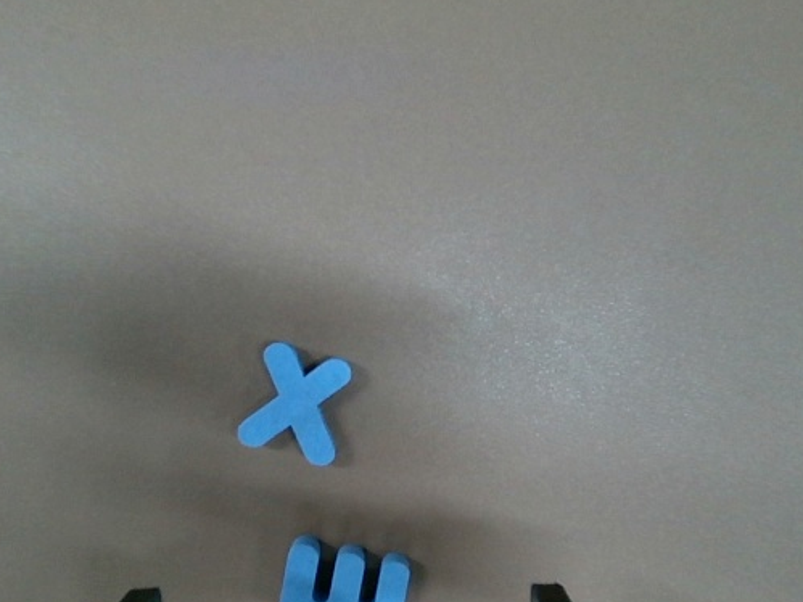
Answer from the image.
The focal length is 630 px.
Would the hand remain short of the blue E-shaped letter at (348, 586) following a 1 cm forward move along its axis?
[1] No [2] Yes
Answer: [2]
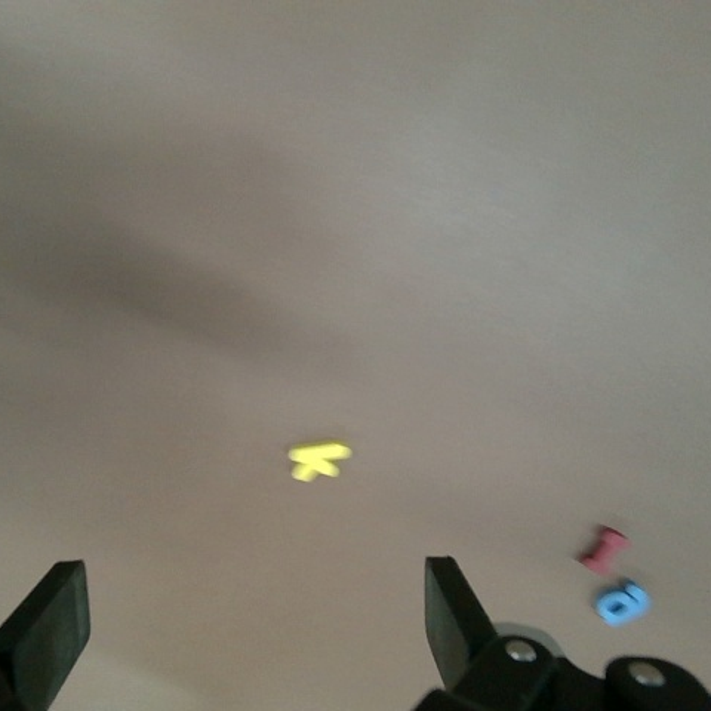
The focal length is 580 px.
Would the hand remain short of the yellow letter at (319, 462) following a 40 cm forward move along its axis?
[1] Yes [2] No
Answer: [2]
